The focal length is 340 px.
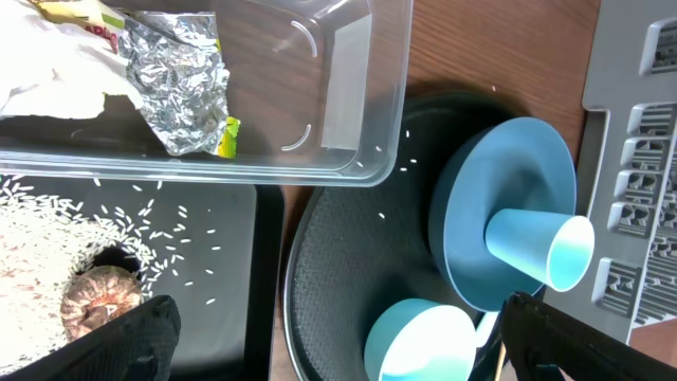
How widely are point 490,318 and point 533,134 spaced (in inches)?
8.79

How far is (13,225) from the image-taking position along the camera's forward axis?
205mm

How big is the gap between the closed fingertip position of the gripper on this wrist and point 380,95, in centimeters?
15.4

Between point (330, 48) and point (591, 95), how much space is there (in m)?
0.38

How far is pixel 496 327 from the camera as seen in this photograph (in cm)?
42.7

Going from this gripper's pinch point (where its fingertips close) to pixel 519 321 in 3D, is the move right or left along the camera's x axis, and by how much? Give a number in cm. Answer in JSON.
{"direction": "right", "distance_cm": 4.7}

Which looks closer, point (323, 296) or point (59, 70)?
point (59, 70)

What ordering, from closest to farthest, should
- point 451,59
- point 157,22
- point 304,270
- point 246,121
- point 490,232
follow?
point 157,22
point 246,121
point 304,270
point 451,59
point 490,232

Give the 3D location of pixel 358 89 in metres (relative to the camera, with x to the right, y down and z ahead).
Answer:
(0.011, -0.069, 0.233)

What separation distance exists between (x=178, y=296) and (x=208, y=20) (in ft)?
0.64

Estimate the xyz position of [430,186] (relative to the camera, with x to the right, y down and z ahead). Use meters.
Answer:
(0.091, -0.005, 0.353)

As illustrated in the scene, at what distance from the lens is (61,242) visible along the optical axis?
0.22 meters

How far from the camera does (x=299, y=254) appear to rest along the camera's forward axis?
11.61 inches

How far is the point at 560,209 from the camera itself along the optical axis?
398mm

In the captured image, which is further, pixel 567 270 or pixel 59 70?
pixel 567 270

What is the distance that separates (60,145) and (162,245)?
8.8 cm

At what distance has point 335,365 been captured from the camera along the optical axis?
1.085 feet

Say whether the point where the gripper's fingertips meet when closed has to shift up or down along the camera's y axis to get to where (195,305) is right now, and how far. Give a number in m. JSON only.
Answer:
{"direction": "down", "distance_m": 0.054}

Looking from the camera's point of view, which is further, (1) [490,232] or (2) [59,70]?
(1) [490,232]

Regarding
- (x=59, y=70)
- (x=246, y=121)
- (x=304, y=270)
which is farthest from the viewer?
(x=304, y=270)

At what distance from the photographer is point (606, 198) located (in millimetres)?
424

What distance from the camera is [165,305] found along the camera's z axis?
0.09 meters

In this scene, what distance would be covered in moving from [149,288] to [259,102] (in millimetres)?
158

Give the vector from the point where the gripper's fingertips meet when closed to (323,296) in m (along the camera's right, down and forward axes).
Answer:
(-0.016, 0.062, 0.218)

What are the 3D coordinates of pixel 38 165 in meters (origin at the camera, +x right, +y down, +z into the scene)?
(-0.126, -0.011, 0.141)

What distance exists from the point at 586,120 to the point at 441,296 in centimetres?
32.2

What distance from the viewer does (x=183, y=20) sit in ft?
0.68
